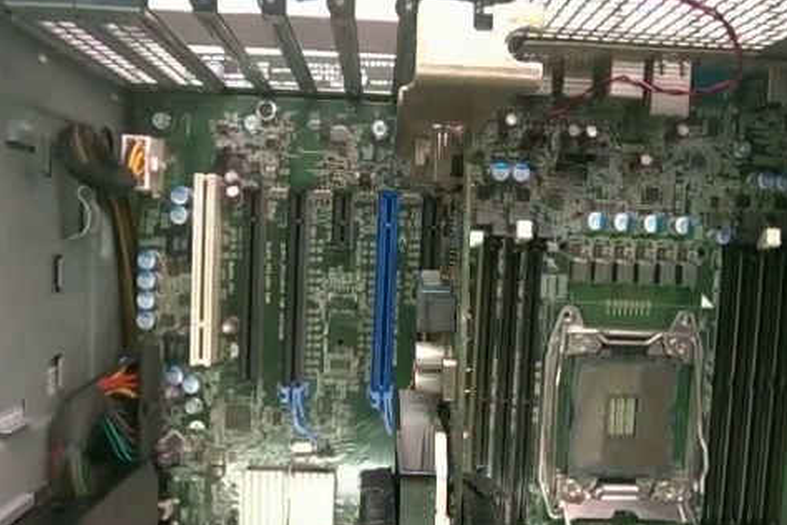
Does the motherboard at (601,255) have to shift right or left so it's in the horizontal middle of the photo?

left

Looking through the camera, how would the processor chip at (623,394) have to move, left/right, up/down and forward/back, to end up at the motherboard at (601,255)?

left: 1.2 centimeters; up: 6.6 centimeters; back: 0.4 centimeters

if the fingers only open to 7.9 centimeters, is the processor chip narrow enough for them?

yes

